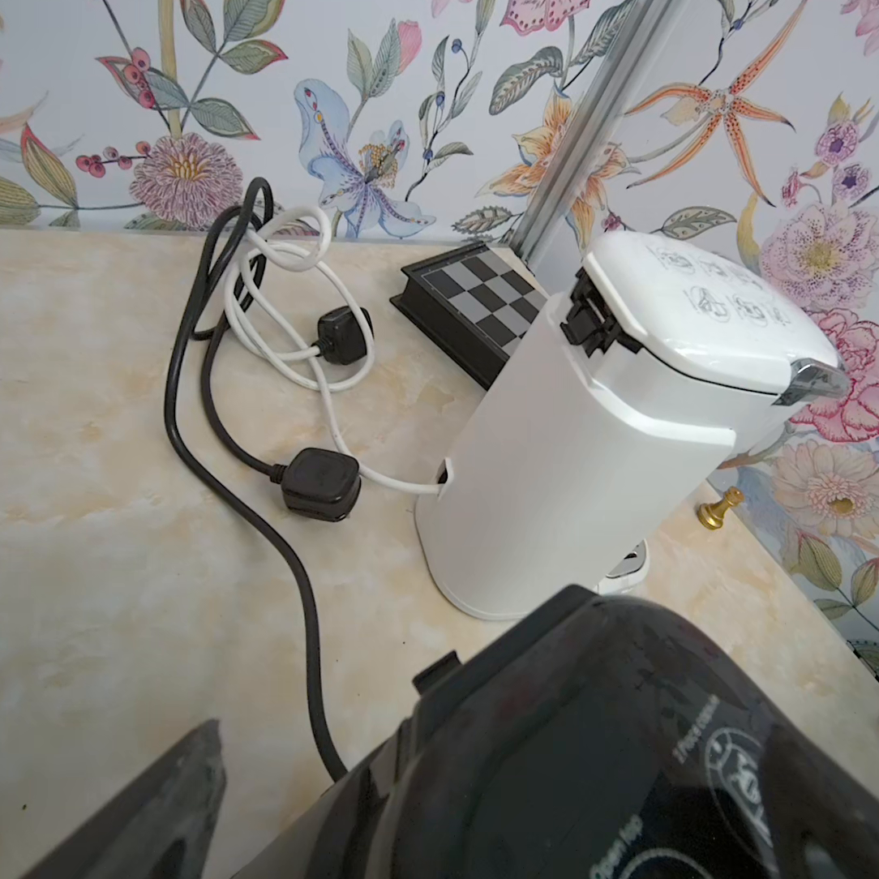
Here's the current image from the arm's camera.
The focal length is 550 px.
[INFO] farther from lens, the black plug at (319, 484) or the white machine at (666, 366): black plug
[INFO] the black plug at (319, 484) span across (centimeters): 4.8
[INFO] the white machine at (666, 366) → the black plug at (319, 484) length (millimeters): 216
